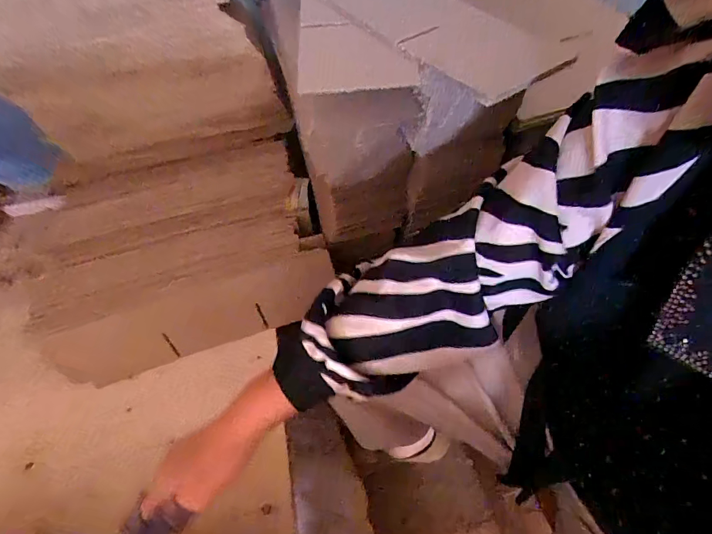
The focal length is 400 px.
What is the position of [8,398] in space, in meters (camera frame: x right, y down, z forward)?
(-0.475, 0.181, 0.557)

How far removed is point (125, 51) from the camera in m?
0.550

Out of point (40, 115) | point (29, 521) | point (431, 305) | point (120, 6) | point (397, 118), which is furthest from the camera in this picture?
point (40, 115)

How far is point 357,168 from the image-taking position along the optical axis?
0.482m

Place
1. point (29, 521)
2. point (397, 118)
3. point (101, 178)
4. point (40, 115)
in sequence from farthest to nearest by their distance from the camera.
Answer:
point (101, 178), point (40, 115), point (29, 521), point (397, 118)

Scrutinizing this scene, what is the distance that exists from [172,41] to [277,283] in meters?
0.359

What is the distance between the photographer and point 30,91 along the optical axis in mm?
554

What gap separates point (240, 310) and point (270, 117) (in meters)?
0.326

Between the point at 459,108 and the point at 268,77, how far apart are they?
0.362 metres

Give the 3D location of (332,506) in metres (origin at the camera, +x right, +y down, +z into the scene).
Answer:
(-0.037, 0.380, 0.635)

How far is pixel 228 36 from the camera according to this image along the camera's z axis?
567 mm

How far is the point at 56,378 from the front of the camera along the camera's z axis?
56.6 centimetres

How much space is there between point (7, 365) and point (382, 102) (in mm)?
635

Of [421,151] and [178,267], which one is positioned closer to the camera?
[421,151]

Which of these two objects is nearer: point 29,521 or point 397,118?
point 397,118

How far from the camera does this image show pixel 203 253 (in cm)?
55.6

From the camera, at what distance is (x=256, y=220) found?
0.584 m

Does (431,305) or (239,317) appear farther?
(239,317)

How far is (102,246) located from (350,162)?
15.11 inches

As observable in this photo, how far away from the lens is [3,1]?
0.477m

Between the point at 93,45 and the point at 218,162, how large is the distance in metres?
0.221

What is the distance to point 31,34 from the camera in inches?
19.99

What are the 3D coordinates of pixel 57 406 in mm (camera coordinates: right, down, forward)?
(-401, 189, 547)
